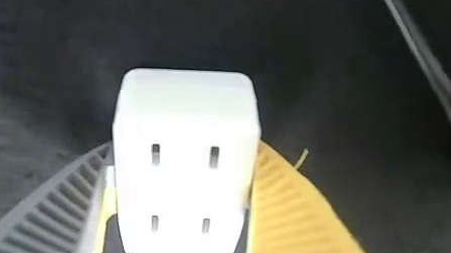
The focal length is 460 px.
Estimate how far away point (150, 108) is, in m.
0.099
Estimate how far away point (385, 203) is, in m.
0.139
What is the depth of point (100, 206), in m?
0.103
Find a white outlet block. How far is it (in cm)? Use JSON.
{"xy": [184, 166], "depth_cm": 10.5}
